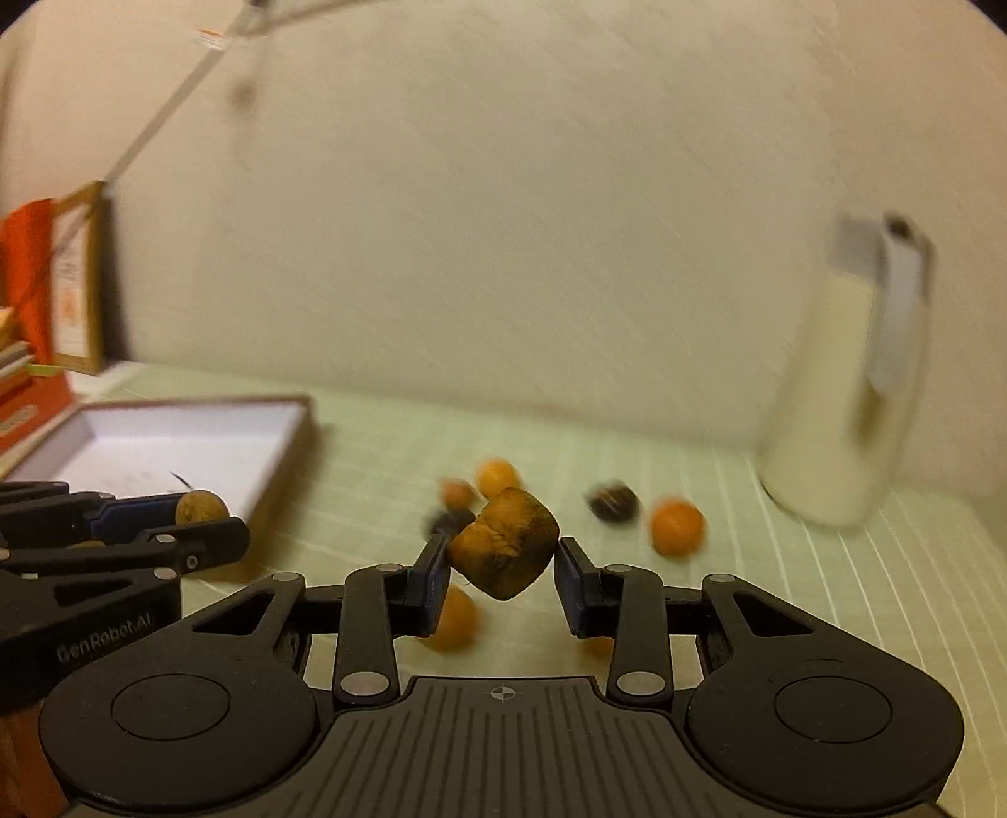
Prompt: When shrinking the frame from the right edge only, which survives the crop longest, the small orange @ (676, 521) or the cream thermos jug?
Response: the small orange

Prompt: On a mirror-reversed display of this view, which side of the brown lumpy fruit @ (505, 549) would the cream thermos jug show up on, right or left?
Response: left

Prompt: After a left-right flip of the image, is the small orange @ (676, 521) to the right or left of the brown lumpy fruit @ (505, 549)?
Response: left

